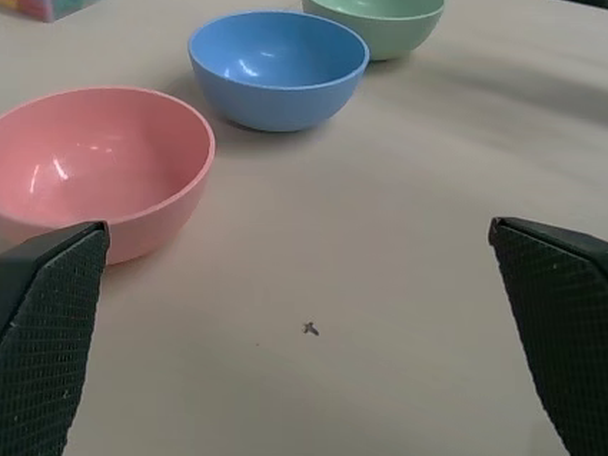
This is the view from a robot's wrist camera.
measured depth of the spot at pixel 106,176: 35.7 cm
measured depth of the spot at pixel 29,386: 6.7 cm
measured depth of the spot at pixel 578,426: 8.3 cm
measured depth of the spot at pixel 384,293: 31.1 cm
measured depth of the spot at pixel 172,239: 32.6 cm
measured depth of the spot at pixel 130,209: 33.6 cm
